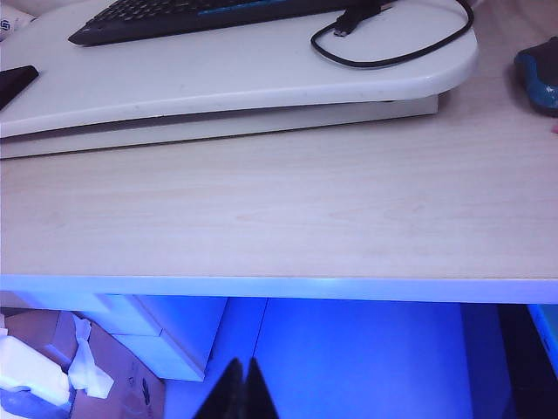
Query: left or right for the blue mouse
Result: right
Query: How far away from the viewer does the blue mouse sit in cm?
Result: 31.7
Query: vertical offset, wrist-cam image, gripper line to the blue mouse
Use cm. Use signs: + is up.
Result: 1.6
